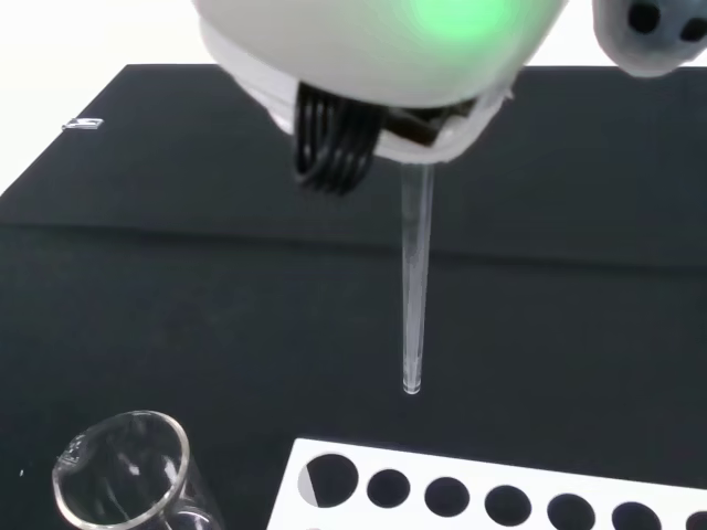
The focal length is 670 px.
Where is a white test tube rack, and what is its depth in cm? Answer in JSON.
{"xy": [476, 487], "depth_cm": 33.3}
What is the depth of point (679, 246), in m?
0.566
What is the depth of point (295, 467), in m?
0.348
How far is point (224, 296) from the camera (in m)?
0.572
